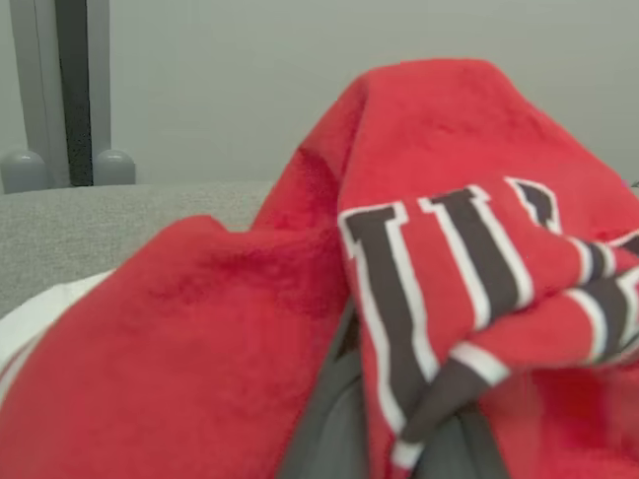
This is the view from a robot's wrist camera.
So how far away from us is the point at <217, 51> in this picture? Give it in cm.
53.7 cm

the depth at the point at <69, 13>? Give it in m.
0.473 m

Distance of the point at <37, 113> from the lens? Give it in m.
0.512 m

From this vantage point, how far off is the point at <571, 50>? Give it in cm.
71.1 cm

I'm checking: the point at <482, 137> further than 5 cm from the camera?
yes

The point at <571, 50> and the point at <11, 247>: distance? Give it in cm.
76.3 cm

